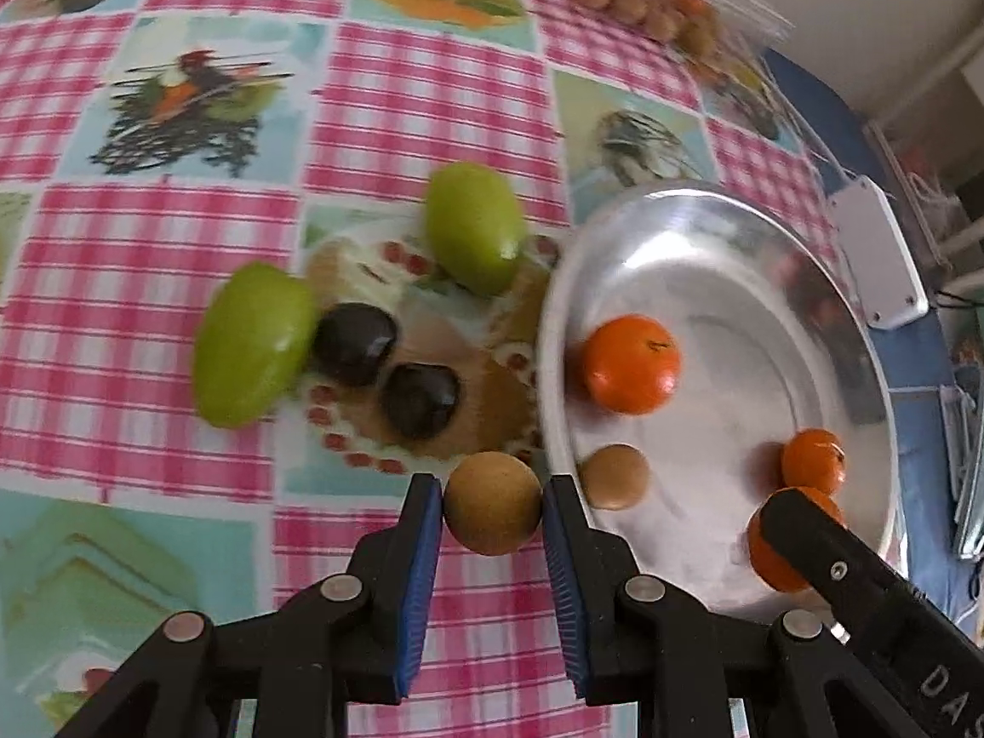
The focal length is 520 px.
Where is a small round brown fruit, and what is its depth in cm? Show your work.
Pixel: (615, 476)
Edges: (615, 444), (615, 509)
Apparent size = 509 - 444 = 65 px
True size ≈ 2.4 cm
Distance from the camera = focal length · true size / apparent size = 520 · 2.4 / 65 = 19.2 cm
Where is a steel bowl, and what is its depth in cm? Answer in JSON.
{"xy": [776, 357], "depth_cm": 26.3}
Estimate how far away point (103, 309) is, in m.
0.159
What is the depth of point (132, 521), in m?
0.140
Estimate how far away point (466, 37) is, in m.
0.266
